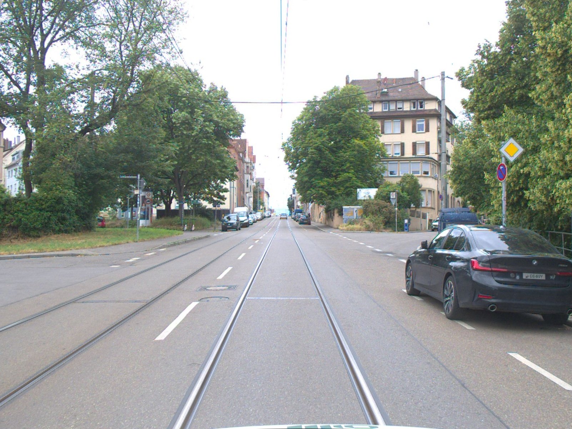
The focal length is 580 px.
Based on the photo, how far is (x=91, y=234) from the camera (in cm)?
3172

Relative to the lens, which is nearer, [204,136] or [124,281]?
[124,281]

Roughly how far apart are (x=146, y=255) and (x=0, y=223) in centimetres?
1139

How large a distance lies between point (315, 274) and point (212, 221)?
59.2 metres

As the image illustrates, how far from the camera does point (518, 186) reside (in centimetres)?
1801

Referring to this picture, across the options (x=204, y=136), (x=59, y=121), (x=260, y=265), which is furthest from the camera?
(x=204, y=136)

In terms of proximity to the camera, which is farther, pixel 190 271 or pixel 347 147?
pixel 347 147

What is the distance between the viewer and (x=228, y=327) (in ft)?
25.4

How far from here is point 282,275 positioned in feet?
47.1

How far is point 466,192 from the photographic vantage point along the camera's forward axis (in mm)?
30714

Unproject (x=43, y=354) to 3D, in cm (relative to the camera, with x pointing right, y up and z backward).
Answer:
(-272, -149, -655)

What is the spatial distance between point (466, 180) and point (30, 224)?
2267 cm

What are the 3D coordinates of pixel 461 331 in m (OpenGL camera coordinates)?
(2.41, -1.53, -7.84)

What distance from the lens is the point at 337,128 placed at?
72.1 m

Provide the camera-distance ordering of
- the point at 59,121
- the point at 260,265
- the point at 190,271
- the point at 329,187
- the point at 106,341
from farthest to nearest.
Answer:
the point at 329,187 → the point at 59,121 → the point at 260,265 → the point at 190,271 → the point at 106,341

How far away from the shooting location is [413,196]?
6838 centimetres

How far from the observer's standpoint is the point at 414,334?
24.3 ft

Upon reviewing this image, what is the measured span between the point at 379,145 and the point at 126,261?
183 feet

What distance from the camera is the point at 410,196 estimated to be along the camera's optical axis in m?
68.6

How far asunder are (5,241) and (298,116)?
50.7m

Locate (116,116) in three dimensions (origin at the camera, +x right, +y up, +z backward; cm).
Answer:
(-989, 549, -3399)

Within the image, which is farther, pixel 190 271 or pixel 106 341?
pixel 190 271

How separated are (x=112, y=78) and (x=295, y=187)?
48.5 m
